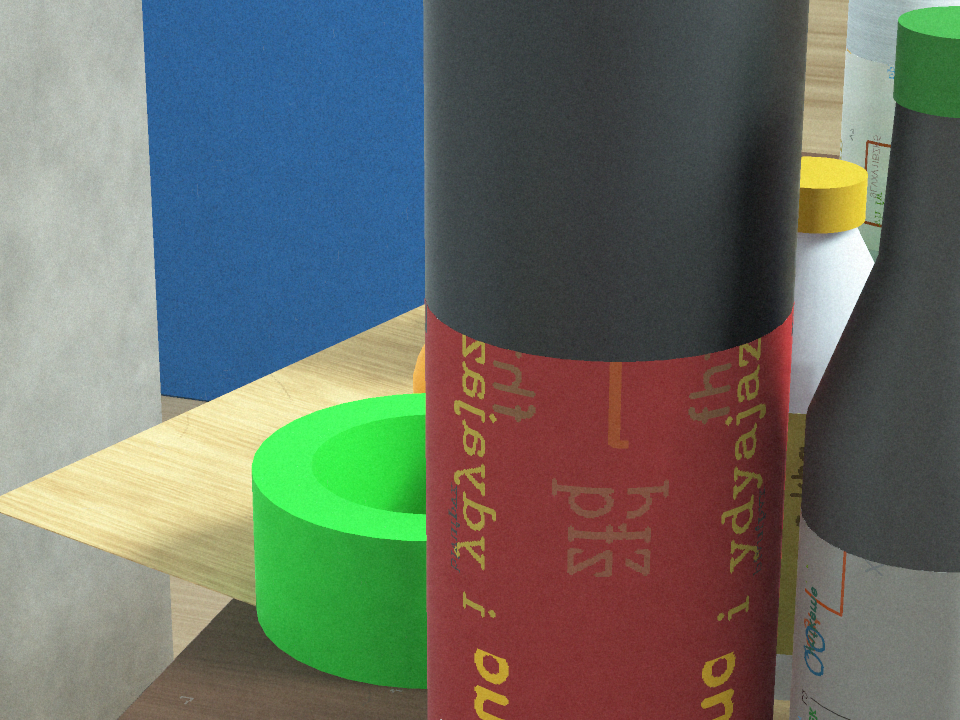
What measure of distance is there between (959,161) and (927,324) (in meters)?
0.036

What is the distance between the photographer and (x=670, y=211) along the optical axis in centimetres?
54.6

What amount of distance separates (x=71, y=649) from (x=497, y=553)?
2.690 feet

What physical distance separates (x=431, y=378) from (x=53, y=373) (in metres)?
0.742

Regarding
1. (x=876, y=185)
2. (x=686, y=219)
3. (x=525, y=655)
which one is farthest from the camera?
(x=876, y=185)

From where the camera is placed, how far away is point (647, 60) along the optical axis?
53.3 centimetres

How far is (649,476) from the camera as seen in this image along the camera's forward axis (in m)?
0.569

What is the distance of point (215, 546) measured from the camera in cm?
82.4

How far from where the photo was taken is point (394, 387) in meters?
0.953

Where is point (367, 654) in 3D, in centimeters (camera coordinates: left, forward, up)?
(3.3, 73.4, -8.6)

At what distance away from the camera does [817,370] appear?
27.19 inches

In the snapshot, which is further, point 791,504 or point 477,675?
point 791,504

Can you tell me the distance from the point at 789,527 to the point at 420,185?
2128 mm

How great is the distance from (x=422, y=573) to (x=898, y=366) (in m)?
0.215

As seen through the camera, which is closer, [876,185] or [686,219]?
[686,219]

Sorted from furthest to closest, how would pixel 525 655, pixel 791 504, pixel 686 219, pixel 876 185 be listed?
pixel 876 185
pixel 791 504
pixel 525 655
pixel 686 219

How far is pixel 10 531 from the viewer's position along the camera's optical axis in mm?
1282

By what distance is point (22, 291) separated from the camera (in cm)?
126.3

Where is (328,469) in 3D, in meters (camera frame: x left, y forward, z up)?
(0.048, 0.789, -0.035)

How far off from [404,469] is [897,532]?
0.936 ft

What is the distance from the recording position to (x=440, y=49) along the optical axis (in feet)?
1.829

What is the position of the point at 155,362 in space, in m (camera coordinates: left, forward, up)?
(0.184, 1.422, -0.001)

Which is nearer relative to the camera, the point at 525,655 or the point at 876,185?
the point at 525,655
